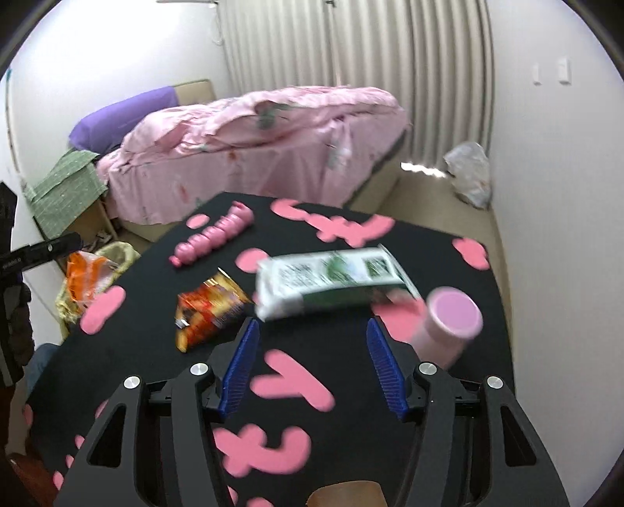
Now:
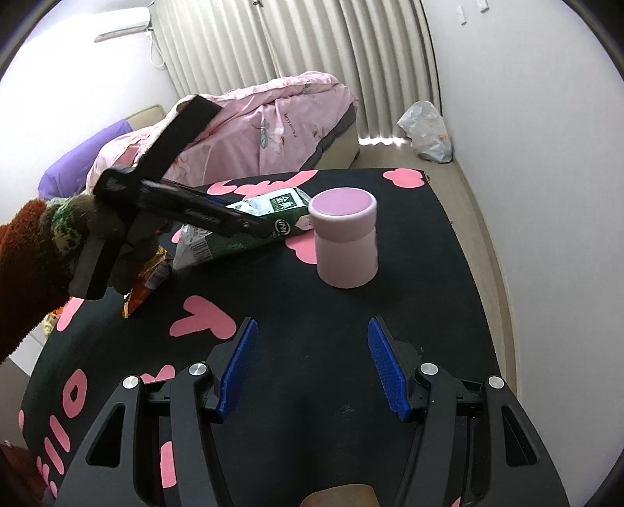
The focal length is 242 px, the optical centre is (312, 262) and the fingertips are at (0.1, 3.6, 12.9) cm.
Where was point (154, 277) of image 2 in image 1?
[227, 317]
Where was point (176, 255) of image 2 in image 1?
[261, 302]
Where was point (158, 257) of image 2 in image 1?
[231, 293]
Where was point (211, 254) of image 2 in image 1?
[301, 309]
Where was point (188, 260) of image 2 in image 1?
[275, 311]
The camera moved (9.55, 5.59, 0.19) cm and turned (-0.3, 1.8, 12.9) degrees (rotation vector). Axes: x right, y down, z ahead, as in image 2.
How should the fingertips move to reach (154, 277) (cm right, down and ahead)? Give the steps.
Same point in image 1: (227, 317)
Lens distortion: too large to triangulate
Depth ≈ 21.7 cm
Right of the camera ≈ -16.8 cm
Down from the camera ≈ 1.6 cm
From the fingertips = (right, down, depth) - fingertips = (-16.8, 1.6, 21.7) - (0.1, 3.6, 12.9) = (-16.9, -2.0, 8.8) cm
Between the fingers? no
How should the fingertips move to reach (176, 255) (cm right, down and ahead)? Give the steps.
Same point in image 1: (261, 302)
Lens distortion: too large to triangulate
Depth ≈ 22.3 cm
Right of the camera ≈ -14.2 cm
Down from the camera ≈ -0.8 cm
From the fingertips = (right, down, depth) - fingertips = (-14.2, -0.8, 22.3) - (0.1, 3.6, 12.9) = (-14.3, -4.4, 9.4) cm
Between the fingers? no
